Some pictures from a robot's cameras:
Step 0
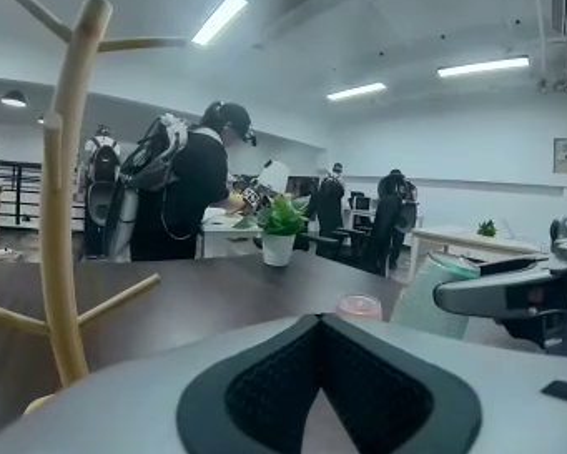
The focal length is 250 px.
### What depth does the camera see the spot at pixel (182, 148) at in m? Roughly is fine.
Somewhere near 1.2 metres.

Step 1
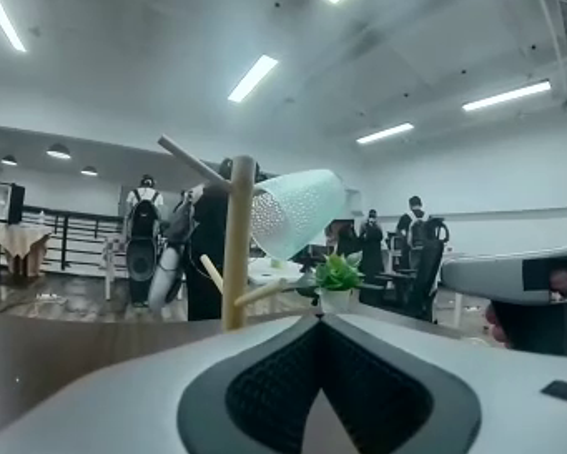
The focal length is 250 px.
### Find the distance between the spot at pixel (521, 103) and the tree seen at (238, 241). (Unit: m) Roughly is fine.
They're about 5.0 metres apart.

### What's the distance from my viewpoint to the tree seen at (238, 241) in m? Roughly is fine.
That's 0.2 metres.

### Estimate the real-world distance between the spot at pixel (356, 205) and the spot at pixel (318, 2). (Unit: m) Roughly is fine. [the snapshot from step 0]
roughly 3.3 metres

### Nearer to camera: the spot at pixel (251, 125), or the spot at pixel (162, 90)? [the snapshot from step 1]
the spot at pixel (162, 90)

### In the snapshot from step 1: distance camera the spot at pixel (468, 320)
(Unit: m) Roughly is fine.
That's 2.6 metres.

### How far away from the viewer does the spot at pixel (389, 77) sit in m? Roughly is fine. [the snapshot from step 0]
It's roughly 3.9 metres from the lens.

